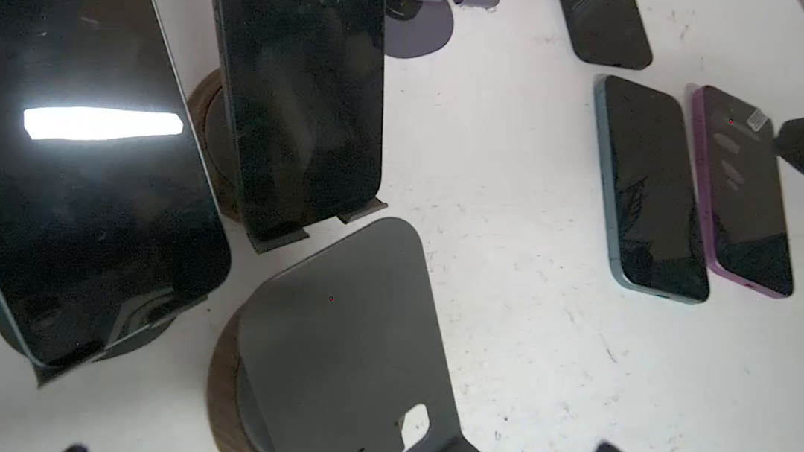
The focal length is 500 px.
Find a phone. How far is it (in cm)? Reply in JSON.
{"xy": [649, 199], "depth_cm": 33.5}
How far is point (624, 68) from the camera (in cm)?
38.7
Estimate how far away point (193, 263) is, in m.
0.180
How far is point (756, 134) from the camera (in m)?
0.393
